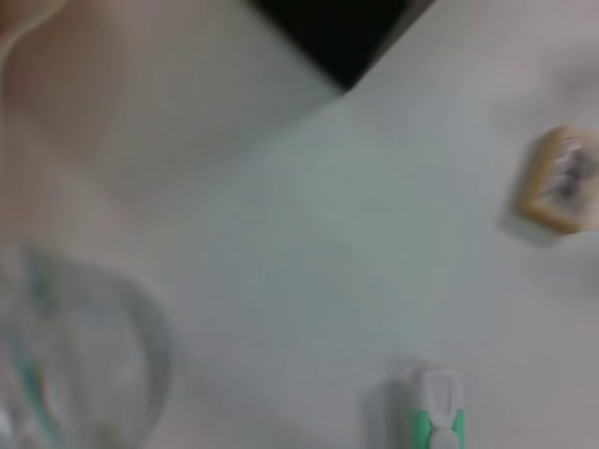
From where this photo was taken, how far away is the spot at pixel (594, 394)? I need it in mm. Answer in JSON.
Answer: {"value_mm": 211}
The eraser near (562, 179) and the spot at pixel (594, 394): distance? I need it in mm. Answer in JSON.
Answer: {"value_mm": 80}
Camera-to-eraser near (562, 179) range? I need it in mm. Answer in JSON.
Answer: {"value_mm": 207}
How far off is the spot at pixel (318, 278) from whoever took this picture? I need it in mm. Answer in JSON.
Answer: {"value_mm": 201}
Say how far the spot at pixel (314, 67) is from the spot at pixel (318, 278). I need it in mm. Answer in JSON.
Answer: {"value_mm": 77}
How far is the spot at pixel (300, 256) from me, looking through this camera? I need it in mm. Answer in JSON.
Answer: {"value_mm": 201}
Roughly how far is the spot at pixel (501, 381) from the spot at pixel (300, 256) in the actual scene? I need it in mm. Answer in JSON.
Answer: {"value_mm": 85}
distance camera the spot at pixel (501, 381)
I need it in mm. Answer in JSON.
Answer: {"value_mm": 206}
